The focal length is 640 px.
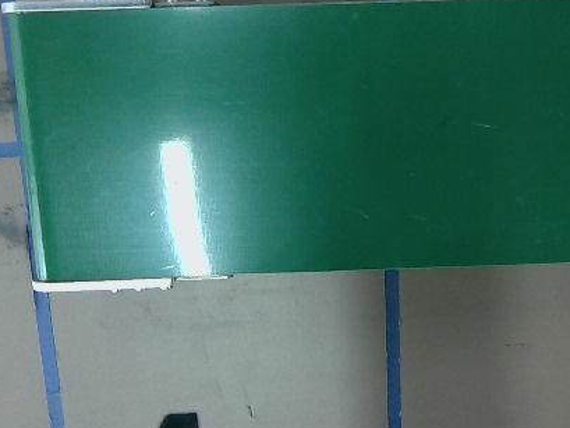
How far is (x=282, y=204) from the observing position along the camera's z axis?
0.370 metres

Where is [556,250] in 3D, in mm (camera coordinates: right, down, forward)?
(158, 21, 365)

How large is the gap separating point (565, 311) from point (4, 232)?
15.36 inches

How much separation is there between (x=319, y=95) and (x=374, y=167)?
0.051 metres

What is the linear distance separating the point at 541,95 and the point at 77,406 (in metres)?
0.378

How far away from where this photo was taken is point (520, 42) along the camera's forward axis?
345 mm

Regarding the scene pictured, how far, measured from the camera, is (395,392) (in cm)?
46.2

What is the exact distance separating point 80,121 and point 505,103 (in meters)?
0.238

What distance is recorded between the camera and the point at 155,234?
1.236ft

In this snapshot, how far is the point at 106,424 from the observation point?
48.1 centimetres

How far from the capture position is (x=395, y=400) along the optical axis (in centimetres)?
46.3

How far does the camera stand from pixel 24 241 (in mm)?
457

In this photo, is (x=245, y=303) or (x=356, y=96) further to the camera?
(x=245, y=303)

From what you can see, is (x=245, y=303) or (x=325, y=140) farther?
(x=245, y=303)

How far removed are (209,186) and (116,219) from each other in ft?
0.185

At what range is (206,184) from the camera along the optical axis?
0.370 meters

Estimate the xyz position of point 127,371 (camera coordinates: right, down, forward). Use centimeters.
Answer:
(-11.0, 11.1, 47.2)

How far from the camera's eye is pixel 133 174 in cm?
37.2

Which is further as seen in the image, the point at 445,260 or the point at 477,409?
the point at 477,409

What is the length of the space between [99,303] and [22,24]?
19.5cm

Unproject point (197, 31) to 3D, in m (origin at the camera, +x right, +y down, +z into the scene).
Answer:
(-0.048, -0.100, 0.355)
